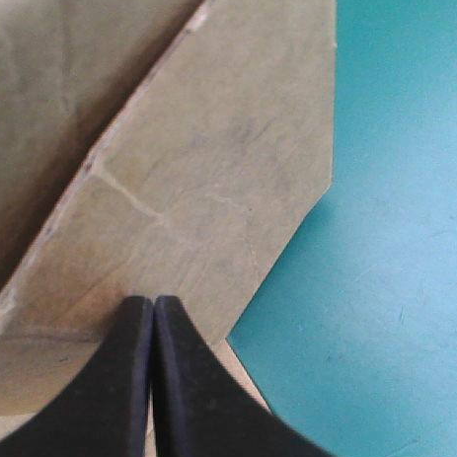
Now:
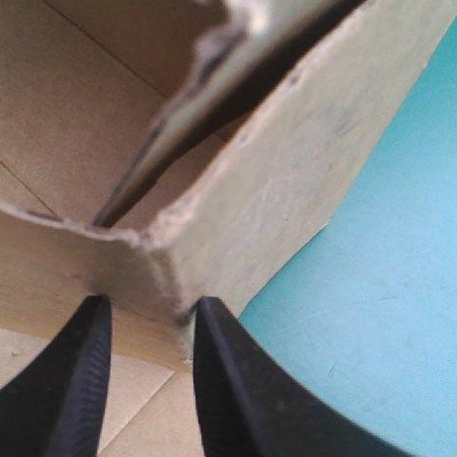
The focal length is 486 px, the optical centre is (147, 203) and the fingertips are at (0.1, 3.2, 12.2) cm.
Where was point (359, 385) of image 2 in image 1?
[431, 324]
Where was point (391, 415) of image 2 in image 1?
out of view
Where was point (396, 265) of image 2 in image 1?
[436, 200]
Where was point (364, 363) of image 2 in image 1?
[431, 302]
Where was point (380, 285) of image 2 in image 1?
[427, 224]
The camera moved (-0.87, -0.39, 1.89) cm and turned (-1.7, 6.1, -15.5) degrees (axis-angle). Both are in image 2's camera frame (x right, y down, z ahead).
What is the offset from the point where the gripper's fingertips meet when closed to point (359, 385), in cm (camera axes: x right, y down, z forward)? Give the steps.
Same point in image 1: (431, 324)
Lens distortion: small
With the camera's turn undone = (431, 324) rotated by (1.7, -6.1, 15.5) degrees = (327, 364)
Disparity in x = 327 - 359 = -32 px
Pixels from centre = 327 - 147 = 180 px
Depth = (focal length * move right - pixels from centre * move ahead) / disparity = (486 * (-0.87) - 180 * 1.89) / (-32) = (-422.82 - 340.2) / (-32) = -763.02 / (-32) = 23.8 cm
Right of the camera = (x - centre x) * depth / focal length = (359 - 147) * 23.8 / 486 = 10.4 cm
Down from the camera = (y - centre y) * depth / focal length = (385 - 203) * 23.8 / 486 = 8.9 cm
From the fingertips = (right, down, depth) - fingertips = (10.4, 8.9, 23.8) - (0.1, 3.2, 12.2) = (10.3, 5.7, 11.6) cm
Between the fingers? no
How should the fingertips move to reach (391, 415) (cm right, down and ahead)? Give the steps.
Same point in image 1: out of view, so can't triangulate
Depth by eye ≈ 22.5 cm
Right of the camera = (x - centre x) * depth / focal length = (391 - 147) * 22.5 / 486 = 11.3 cm
Down from the camera = (y - centre y) * depth / focal length = (415 - 203) * 22.5 / 486 = 9.8 cm
From the fingertips = (right, down, depth) - fingertips = (11.3, 9.8, 22.5) - (0.1, 3.2, 12.2) = (11.2, 6.6, 10.3) cm
Between the fingers? no
